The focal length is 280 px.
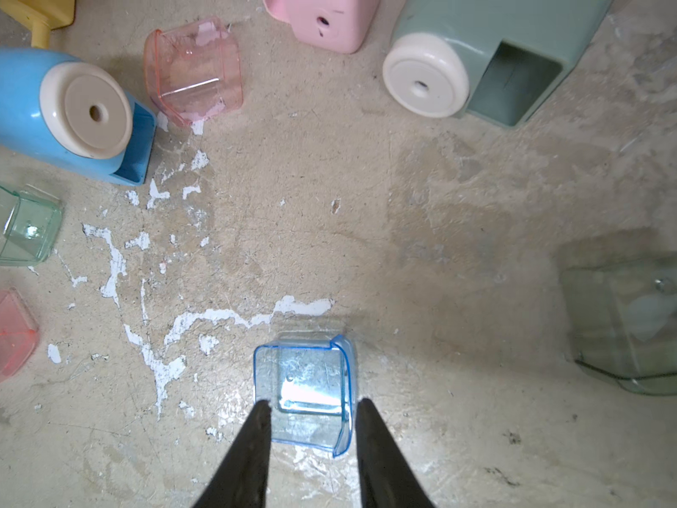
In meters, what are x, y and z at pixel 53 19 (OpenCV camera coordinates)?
(-0.251, -0.192, 0.225)

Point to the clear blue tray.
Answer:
[304,386]

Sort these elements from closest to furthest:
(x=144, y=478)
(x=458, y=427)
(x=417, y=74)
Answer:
1. (x=417, y=74)
2. (x=458, y=427)
3. (x=144, y=478)

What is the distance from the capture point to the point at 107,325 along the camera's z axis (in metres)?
0.21

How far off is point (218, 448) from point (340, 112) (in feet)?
0.76

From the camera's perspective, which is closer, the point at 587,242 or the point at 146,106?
the point at 587,242

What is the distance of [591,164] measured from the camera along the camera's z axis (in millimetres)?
178

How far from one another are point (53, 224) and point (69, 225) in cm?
1.7

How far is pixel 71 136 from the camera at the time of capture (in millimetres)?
143

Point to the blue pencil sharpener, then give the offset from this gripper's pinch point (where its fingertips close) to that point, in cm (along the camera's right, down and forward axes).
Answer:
[50,111], offset (-14.1, -12.0, 3.9)

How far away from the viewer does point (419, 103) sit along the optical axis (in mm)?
175

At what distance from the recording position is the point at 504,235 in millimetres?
180

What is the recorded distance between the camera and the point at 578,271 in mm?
170

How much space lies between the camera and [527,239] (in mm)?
179

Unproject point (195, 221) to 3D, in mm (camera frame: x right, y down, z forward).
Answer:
(-109, -23, 205)

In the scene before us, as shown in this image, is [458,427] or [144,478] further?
[144,478]

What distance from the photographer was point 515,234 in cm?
18.0

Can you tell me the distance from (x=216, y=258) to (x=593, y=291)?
220 millimetres
